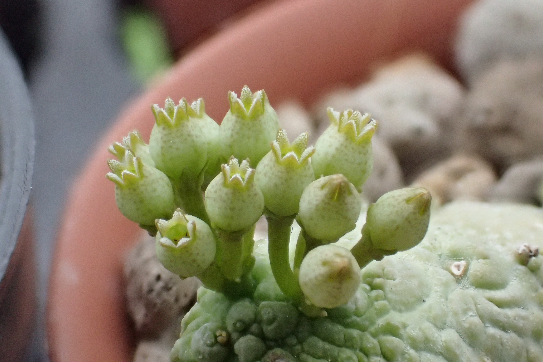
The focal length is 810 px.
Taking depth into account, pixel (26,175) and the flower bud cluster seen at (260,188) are 18 mm apart.
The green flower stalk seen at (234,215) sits 44 mm from the camera.
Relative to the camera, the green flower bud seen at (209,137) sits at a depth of 49 mm.
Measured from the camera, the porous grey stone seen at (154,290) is 62 mm away.
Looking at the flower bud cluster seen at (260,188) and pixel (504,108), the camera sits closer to the flower bud cluster seen at (260,188).
